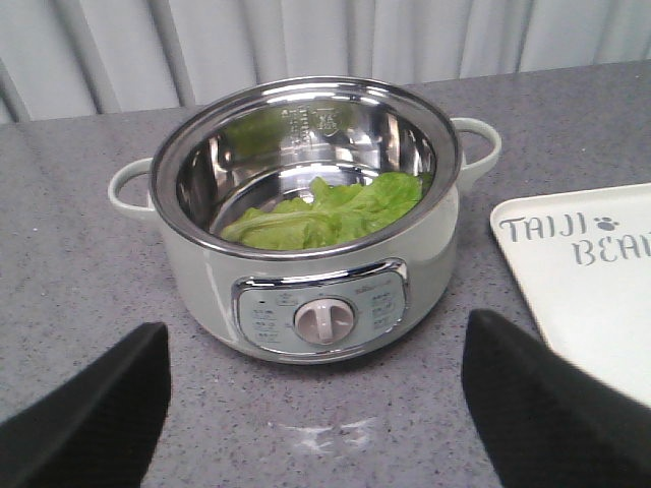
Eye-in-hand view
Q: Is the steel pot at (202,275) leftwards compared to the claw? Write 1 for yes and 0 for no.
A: 1
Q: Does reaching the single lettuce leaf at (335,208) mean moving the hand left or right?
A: Right.
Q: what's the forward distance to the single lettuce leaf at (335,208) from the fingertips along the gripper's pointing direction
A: ~0.297 meters.
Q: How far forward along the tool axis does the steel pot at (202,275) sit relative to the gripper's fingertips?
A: ~0.203 meters.
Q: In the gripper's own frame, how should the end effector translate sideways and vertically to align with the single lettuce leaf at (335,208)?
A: Right: 0.022 meters; down: 0.073 meters.
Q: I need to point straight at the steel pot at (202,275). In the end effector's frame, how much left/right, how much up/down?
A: Left: 0.072 meters; down: 0.085 meters.
